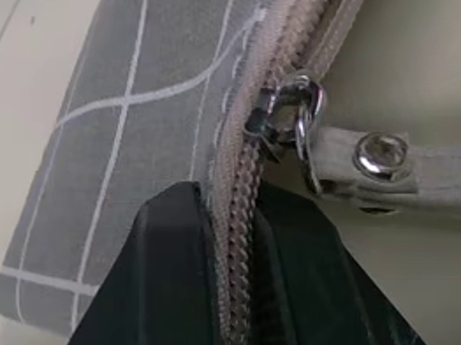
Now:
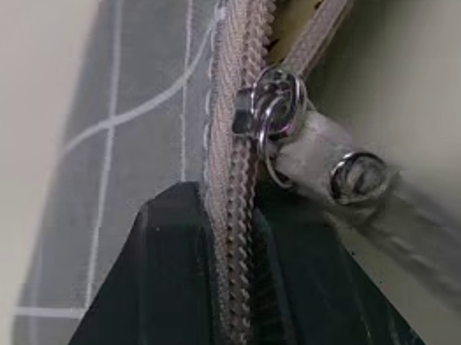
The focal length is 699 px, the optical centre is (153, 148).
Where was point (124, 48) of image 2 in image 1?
moved
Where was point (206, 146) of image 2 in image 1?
moved
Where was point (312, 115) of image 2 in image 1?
moved
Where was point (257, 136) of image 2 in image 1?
moved
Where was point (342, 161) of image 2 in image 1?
moved
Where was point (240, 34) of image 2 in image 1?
moved
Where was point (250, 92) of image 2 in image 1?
moved
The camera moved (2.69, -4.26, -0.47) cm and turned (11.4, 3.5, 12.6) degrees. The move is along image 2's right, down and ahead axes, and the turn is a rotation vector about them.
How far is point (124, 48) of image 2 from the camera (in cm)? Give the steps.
In image 1: it moved, so can't triangulate
Estimated depth ≈ 15.5 cm
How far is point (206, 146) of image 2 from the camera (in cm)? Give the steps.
In image 1: it moved, so can't triangulate
Estimated depth ≈ 9.1 cm
